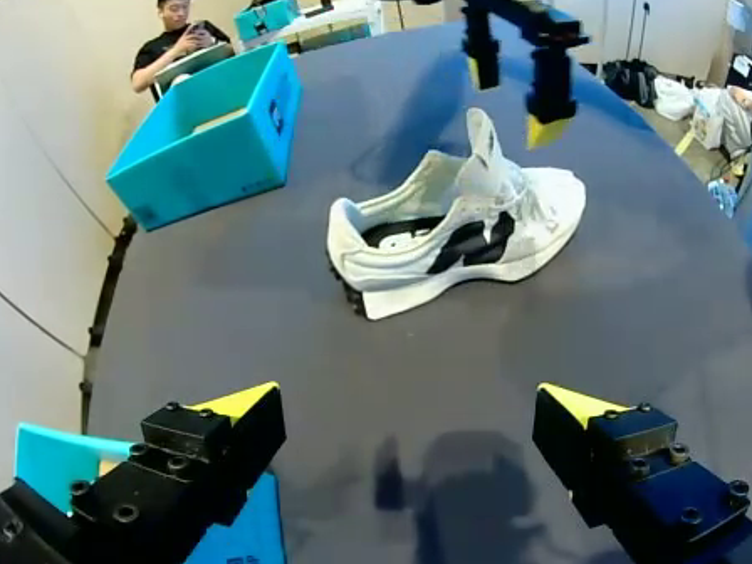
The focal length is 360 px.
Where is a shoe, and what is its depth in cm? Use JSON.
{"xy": [457, 222], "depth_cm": 30.8}
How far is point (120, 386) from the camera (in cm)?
34.0
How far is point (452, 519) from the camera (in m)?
0.235
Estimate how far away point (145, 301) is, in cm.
42.5
